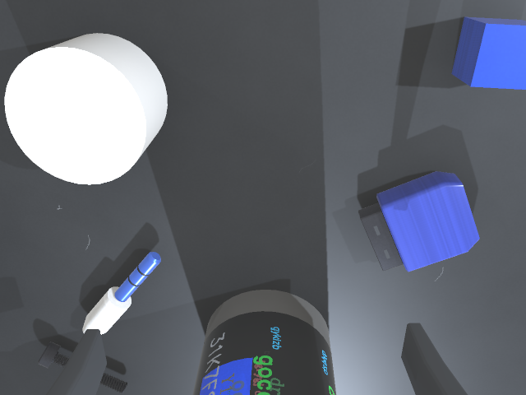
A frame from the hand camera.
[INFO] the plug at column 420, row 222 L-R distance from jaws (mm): right by 65
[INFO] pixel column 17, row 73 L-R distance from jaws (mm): left by 72
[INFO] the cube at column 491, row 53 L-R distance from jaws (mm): right by 75
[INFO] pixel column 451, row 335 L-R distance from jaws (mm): right by 94
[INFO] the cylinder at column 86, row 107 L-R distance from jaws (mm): left by 52
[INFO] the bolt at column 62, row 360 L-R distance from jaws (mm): left by 95
